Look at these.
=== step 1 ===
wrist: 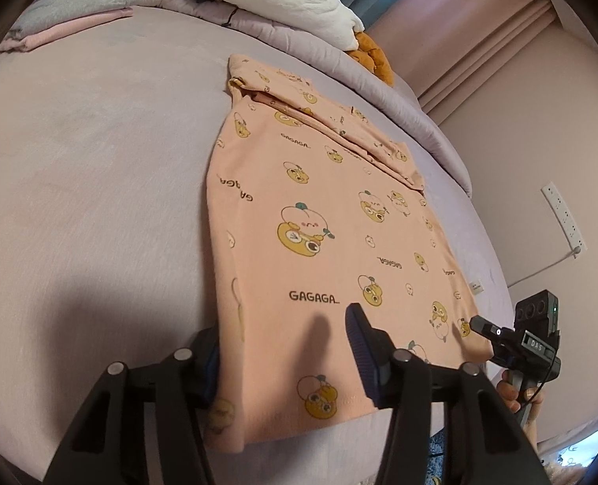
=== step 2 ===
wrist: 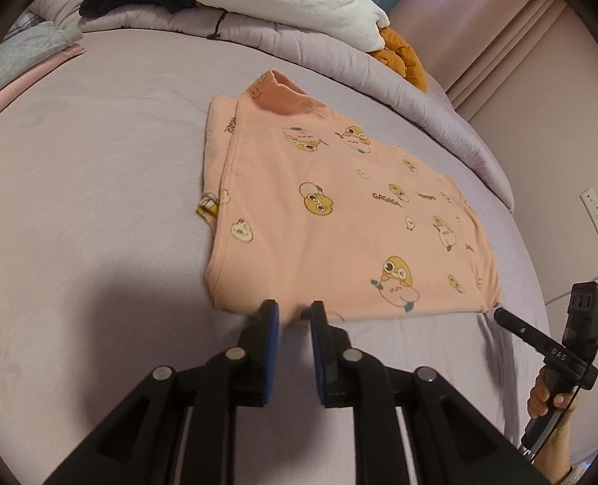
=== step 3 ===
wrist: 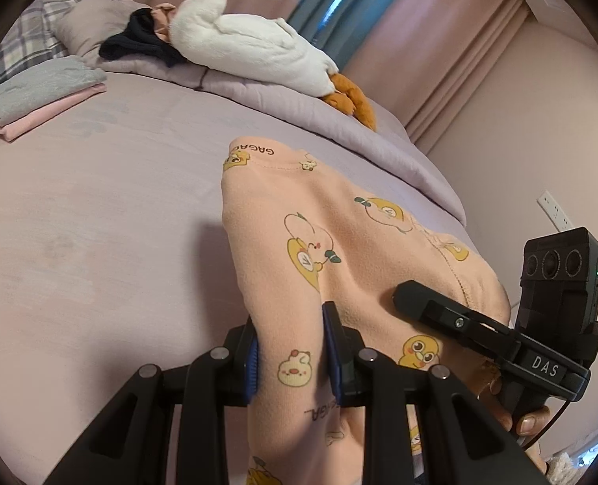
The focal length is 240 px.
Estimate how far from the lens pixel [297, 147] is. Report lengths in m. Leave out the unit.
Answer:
0.448
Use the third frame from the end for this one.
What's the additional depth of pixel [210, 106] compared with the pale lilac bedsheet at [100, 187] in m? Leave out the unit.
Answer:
0.086
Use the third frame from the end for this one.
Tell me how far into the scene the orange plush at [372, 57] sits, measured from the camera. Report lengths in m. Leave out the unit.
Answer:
0.600
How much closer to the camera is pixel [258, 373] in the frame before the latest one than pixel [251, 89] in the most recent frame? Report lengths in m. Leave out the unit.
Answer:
0.391
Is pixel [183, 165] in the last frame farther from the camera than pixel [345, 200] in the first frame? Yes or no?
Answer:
Yes.
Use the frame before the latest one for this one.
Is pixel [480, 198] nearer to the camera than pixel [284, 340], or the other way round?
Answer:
pixel [284, 340]
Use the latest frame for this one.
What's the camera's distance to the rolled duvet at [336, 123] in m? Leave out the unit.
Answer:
0.538
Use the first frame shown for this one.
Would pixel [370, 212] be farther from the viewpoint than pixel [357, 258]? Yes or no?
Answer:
Yes.
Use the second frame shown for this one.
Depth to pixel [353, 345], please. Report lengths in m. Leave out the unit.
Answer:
0.123
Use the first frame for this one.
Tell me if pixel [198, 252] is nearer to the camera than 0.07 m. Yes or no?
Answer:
No.
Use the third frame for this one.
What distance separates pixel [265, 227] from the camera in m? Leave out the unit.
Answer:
0.106
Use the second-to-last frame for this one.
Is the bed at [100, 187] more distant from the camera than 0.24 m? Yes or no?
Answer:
No.
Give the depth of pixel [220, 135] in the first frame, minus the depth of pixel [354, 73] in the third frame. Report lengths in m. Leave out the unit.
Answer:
-0.899
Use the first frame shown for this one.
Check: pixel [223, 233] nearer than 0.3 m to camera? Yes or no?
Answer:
Yes.
